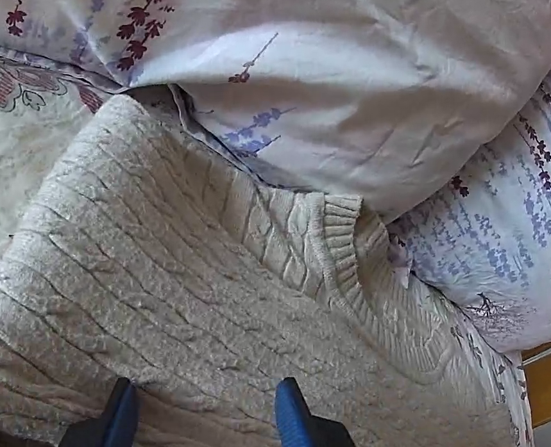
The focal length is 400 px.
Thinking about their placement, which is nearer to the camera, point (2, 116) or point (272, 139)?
point (2, 116)

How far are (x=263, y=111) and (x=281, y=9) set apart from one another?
2.47 inches

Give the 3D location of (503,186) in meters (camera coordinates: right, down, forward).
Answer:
(0.210, -0.042, 0.317)

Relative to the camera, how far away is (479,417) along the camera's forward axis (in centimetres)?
32.4

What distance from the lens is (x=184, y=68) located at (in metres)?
0.187

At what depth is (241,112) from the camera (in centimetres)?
21.8

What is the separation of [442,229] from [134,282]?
30.1 centimetres

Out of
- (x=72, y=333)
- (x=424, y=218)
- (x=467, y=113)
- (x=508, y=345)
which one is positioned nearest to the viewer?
(x=72, y=333)

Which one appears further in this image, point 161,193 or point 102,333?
point 161,193

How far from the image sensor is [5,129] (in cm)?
14.5

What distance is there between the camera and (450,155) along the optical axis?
25.5cm

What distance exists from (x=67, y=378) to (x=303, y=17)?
0.182 meters

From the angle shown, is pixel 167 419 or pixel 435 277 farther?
pixel 435 277

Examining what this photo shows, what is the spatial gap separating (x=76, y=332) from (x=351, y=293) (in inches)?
7.47

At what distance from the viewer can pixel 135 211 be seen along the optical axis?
0.147 m

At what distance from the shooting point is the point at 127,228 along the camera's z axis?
0.455ft

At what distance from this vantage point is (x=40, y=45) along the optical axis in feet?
0.549

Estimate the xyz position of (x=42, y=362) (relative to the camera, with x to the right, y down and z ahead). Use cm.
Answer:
(-6.5, 3.8, 9.2)

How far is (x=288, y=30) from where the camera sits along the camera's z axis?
0.180 meters

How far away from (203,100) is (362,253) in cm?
14.3

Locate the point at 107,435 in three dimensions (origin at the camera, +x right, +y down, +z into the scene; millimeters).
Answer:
(-38, 48, 74)

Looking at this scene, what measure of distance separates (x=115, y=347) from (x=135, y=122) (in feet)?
0.331

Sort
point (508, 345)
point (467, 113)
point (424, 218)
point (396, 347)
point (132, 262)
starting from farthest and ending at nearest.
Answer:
point (508, 345) > point (424, 218) > point (396, 347) > point (467, 113) > point (132, 262)
